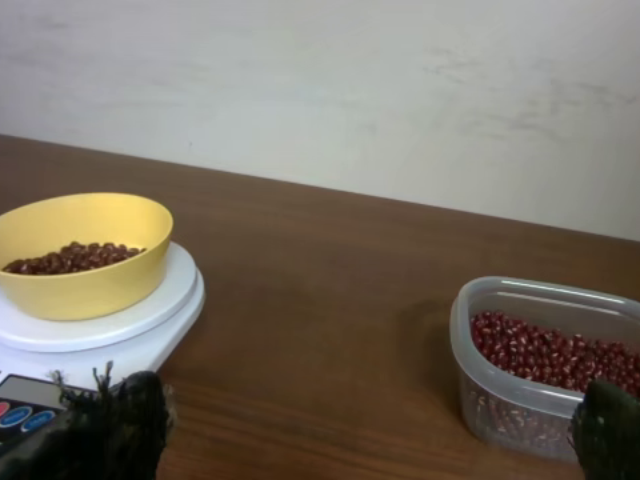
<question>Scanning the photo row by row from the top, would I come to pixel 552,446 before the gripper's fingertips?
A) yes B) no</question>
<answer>B</answer>
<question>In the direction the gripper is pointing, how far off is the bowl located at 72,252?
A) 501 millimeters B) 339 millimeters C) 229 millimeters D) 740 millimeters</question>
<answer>C</answer>
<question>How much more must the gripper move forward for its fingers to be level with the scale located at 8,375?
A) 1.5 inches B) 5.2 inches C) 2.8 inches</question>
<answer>B</answer>
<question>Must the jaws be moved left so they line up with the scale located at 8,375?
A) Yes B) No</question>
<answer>A</answer>
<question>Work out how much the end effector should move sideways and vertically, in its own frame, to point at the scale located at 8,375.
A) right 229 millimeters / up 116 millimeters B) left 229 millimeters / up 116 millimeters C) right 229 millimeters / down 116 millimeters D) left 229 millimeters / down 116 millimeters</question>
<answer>D</answer>
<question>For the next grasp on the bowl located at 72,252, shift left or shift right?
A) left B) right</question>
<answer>A</answer>
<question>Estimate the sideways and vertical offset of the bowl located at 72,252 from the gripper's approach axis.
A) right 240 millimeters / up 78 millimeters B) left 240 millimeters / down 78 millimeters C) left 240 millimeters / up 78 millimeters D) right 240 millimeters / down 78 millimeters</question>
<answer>B</answer>
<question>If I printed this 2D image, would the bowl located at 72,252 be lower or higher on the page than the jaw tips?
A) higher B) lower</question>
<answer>A</answer>
